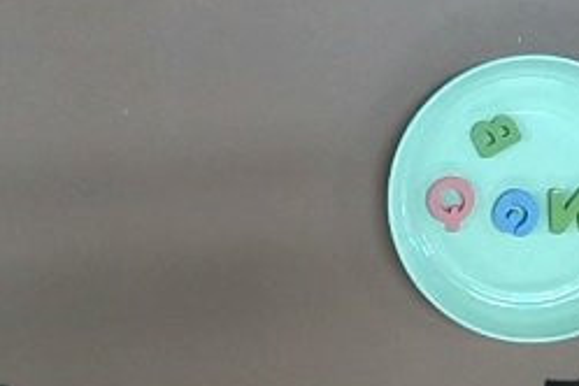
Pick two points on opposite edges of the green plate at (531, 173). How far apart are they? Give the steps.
Real size ≈ 19.6 cm
Edge pixels: (533, 56), (533, 340)
Size in pixels = 340 - 56 = 284 px
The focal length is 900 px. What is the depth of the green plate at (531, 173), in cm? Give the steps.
Distance from the camera = focal length · real size / size in pixels = 900 · 19.6 / 284 = 62.1 cm
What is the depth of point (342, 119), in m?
0.637
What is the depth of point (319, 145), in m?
0.638
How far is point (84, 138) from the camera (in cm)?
64.2
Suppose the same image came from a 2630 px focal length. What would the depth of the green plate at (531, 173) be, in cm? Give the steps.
Distance from the camera = focal length · real size / size in pixels = 2630 · 19.6 / 284 = 181.5 cm
